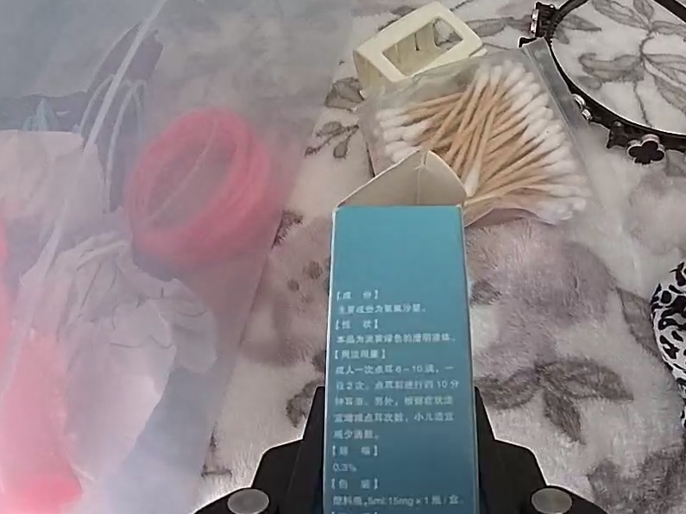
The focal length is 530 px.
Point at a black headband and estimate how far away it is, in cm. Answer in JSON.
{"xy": [670, 106], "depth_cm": 21.9}
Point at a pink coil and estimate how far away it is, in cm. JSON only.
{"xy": [204, 184], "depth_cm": 14.2}
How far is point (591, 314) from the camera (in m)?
0.177
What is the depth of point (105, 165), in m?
0.092
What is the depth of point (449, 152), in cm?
17.9
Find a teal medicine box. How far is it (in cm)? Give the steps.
Position in the image: (399, 391)
Edges: (324, 386), (473, 386)
Size in pixels = 473 − 324 = 149 px
True size ≈ 2.5 cm
Distance from the camera = focal length × true size ÷ size in pixels = 530 × 2.5 ÷ 149 = 8.9 cm
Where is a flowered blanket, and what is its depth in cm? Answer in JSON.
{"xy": [566, 364], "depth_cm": 17.0}
